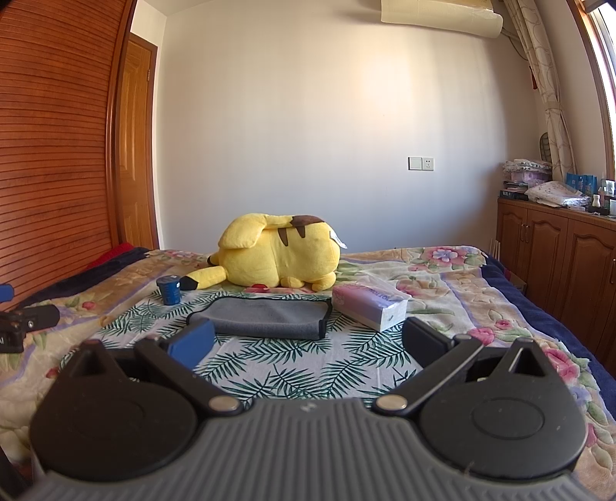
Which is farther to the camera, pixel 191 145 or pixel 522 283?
pixel 191 145

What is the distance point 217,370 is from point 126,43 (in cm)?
130.2

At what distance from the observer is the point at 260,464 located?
0.130ft

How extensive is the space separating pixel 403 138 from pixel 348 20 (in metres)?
0.923

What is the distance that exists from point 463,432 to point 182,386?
0.213 ft

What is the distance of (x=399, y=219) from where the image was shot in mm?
1718

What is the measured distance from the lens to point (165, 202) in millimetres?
1899

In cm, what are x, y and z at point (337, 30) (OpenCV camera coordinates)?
(18.3, -146.6, 146.1)

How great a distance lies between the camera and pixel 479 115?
1.467 m

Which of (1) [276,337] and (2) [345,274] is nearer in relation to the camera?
(1) [276,337]

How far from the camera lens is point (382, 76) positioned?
151.3 cm

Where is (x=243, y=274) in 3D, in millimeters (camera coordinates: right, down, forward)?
(-188, 64, 803)

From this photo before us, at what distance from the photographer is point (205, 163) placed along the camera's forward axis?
1.789 meters

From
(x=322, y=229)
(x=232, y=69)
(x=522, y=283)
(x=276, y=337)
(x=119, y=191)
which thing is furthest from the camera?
(x=232, y=69)

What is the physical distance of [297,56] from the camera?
5.060 feet

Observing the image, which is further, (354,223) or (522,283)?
(354,223)

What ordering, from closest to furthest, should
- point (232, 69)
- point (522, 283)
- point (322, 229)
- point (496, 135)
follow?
point (322, 229), point (522, 283), point (496, 135), point (232, 69)

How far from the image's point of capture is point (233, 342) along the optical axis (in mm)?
496

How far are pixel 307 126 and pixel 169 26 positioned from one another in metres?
1.523

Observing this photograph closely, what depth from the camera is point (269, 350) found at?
47.2 centimetres

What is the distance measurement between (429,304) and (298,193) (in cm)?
126.1

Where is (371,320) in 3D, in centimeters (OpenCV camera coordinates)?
(12.2, 13.2, 53.8)

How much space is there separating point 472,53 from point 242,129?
1.691 meters
